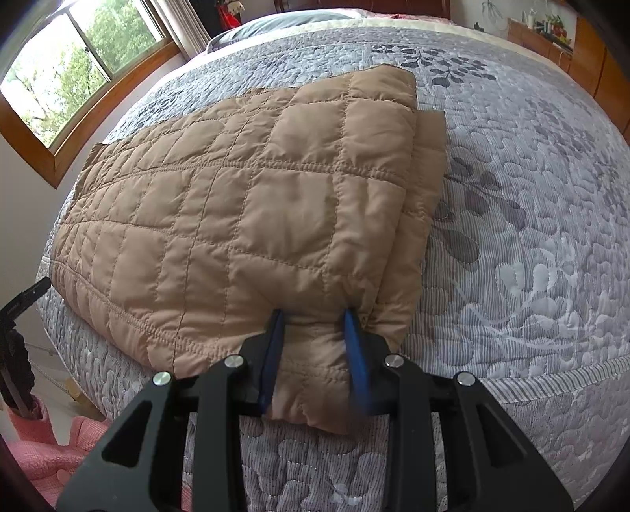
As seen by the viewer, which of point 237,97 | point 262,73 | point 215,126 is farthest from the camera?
point 262,73

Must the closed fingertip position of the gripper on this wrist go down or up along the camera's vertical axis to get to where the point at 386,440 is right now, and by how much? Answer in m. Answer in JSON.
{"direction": "down", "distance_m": 0.069}

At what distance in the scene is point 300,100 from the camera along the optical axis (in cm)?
15.8

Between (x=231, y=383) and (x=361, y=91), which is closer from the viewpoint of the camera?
(x=231, y=383)

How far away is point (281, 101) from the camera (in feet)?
0.54

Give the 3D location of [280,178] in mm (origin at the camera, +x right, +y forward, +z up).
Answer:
(-20, 132, 46)

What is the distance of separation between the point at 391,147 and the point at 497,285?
10.9 cm

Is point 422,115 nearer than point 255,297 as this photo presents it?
No

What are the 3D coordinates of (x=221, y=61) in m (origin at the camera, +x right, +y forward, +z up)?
(-0.241, 0.432, 0.508)

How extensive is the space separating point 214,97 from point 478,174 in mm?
388

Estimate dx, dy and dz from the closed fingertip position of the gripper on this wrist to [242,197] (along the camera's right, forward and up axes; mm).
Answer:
(-43, 4, 72)

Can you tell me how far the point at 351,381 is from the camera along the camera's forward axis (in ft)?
0.33

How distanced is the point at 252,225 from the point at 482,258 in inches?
5.69

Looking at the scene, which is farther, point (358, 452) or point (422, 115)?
point (422, 115)

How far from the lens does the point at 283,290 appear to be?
0.12 meters

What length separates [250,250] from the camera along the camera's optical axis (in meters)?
0.12

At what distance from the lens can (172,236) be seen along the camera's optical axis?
13.3 cm

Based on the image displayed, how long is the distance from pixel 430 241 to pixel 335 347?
0.09 m

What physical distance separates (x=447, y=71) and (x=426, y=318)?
32.9 cm

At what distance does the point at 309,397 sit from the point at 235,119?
205 millimetres

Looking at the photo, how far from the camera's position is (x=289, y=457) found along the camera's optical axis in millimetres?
109

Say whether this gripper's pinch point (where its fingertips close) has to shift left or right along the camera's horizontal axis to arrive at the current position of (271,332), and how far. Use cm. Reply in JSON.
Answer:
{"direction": "left", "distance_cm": 1.9}

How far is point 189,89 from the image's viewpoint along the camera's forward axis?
382 mm

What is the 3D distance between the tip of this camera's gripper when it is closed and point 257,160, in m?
0.11

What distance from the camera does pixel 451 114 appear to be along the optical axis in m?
0.18

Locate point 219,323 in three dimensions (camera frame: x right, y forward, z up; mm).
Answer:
(-51, 119, -35)

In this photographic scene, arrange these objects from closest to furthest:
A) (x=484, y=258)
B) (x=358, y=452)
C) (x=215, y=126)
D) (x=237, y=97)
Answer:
(x=358, y=452), (x=484, y=258), (x=215, y=126), (x=237, y=97)
